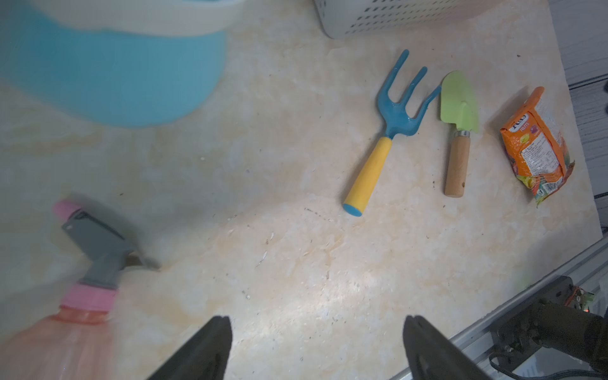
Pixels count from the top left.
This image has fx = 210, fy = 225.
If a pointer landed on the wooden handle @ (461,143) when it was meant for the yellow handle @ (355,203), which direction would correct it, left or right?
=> Left
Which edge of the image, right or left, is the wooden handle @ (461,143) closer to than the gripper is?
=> Right
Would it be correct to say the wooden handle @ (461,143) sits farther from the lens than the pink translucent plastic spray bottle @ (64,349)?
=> Yes
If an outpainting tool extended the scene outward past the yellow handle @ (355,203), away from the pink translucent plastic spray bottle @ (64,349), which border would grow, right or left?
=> Right
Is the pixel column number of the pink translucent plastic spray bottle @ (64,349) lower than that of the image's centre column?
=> Yes
